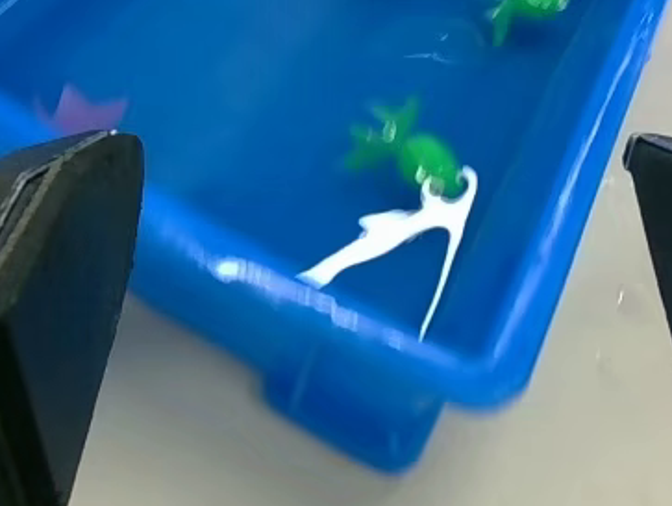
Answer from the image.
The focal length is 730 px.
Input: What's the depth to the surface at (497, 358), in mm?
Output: 143 millimeters
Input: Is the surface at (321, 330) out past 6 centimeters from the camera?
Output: yep
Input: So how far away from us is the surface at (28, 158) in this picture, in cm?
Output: 7.7 centimeters
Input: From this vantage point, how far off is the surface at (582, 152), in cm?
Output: 17.3 centimeters
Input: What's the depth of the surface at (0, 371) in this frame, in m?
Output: 0.061 meters
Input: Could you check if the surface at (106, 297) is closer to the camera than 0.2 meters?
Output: yep
